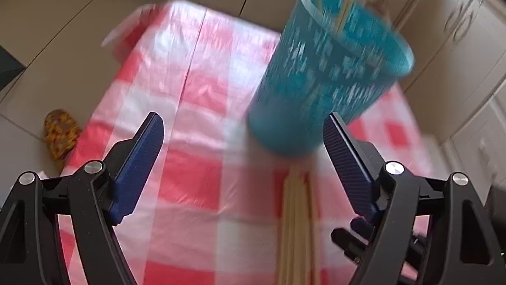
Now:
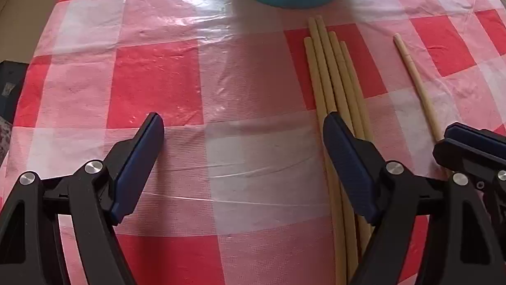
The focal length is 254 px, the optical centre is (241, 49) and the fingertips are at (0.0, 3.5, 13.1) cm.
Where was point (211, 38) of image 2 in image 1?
[230, 162]
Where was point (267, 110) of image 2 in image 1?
[254, 212]
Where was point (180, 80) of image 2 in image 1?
[207, 183]
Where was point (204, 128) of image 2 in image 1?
[218, 215]
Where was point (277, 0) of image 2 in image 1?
[275, 149]
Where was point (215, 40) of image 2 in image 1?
[232, 164]
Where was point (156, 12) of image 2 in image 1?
[197, 130]
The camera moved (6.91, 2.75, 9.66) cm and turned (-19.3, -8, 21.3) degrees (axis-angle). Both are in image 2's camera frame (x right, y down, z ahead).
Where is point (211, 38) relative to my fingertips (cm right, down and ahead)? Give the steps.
Match in image 1: (230, 162)
Lens distortion: small
Corrected for the turn = (230, 162) rotated by (19.3, 8, -21.3) degrees = (288, 63)
Disparity in x = 288 - 211 = 77 px
Pixels from centre = 288 - 241 = 47 px
Depth = (focal length × move right - pixels from centre × move ahead) / disparity = (254 × 6.91 - 47 × 9.66) / 77 = (1755.14 - 454.02) / 77 = 1301.12 / 77 = 16.9 cm
Right of the camera = (x - centre x) × depth / focal length = (211 - 241) × 16.9 / 254 = -2.0 cm
Down from the camera = (y - centre y) × depth / focal length = (38 - 49) × 16.9 / 254 = -0.7 cm
Offset = (right, down, depth) - fingertips = (-2.0, -0.7, 16.9) - (0.0, 3.5, 13.1) = (-2.0, -4.2, 3.8) cm
Between the fingers? no
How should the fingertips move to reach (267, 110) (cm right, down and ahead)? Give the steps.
Match in image 1: (254, 212)
Lens distortion: too large to triangulate
Depth ≈ 13.3 cm
Right of the camera = (x - centre x) × depth / focal length = (267 - 241) × 13.3 / 254 = 1.4 cm
Down from the camera = (y - centre y) × depth / focal length = (110 - 49) × 13.3 / 254 = 3.2 cm
Offset = (right, down, depth) - fingertips = (1.4, 3.2, 13.3) - (0.0, 3.5, 13.1) = (1.4, -0.3, 0.2) cm
Between the fingers? yes
